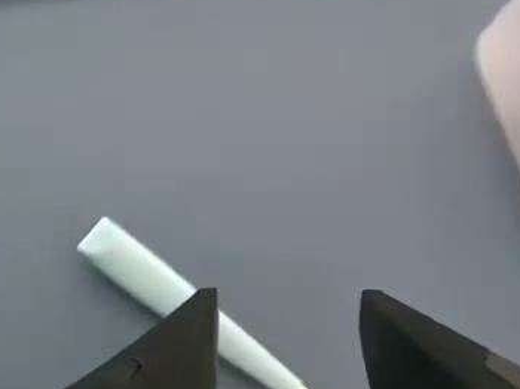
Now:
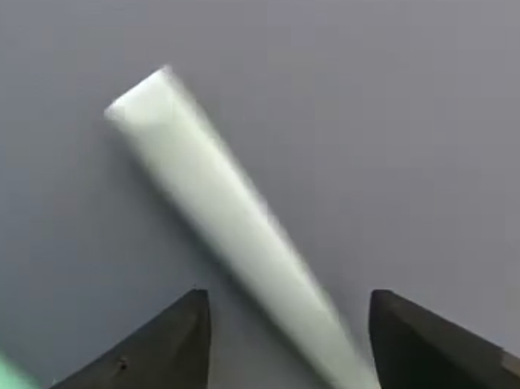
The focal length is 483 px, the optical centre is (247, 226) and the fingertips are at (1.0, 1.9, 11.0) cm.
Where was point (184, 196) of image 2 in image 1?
[143, 292]
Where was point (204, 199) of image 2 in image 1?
[157, 292]
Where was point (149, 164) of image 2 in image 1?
[113, 274]
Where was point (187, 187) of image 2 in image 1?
[143, 286]
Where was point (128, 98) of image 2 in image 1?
[91, 235]
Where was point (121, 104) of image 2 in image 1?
[88, 239]
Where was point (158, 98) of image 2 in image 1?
[110, 233]
